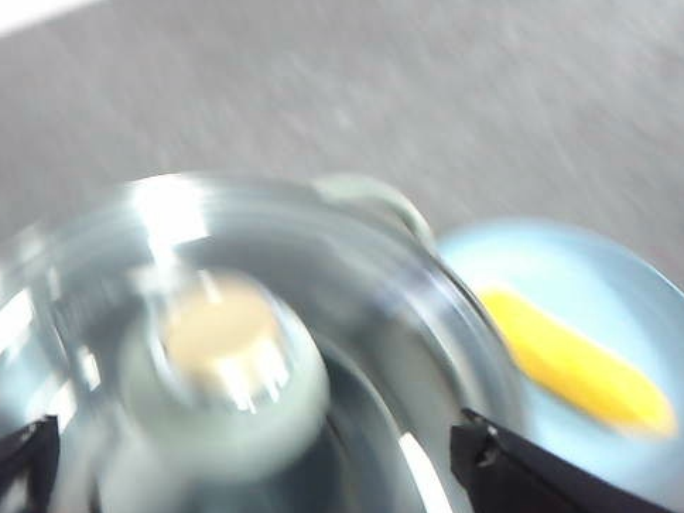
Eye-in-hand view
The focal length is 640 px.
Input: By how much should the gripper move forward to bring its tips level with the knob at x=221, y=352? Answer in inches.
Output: 2.9 in.
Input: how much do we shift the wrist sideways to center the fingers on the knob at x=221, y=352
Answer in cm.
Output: Left by 1.2 cm.
